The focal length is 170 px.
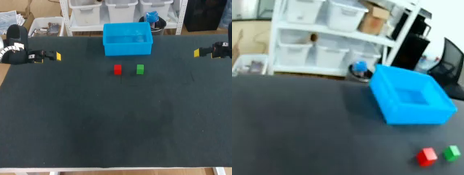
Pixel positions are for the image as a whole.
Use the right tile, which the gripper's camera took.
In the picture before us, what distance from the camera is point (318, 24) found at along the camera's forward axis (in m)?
1.311

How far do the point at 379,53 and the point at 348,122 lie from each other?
1.448 m

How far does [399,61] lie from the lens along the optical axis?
187.6 cm

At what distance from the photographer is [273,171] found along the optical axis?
0.761 feet

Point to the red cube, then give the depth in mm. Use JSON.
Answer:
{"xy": [426, 157], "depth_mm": 315}

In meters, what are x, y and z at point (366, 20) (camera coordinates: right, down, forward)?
(0.137, -0.580, 1.410)

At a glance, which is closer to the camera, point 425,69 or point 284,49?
point 284,49

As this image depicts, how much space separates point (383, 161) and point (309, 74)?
1458 millimetres

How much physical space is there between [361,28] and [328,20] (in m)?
0.307

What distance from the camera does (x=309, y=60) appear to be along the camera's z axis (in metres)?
1.617

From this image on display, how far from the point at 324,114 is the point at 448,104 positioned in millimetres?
370

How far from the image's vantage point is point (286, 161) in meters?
0.254

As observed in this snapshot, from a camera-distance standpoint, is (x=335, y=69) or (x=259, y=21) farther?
(x=259, y=21)

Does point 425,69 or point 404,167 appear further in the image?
point 425,69

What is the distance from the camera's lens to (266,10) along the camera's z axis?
2749 millimetres

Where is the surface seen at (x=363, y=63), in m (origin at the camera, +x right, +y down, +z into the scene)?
(0.137, -0.224, 1.583)

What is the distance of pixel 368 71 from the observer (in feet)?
5.333

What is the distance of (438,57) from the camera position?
225.9 cm
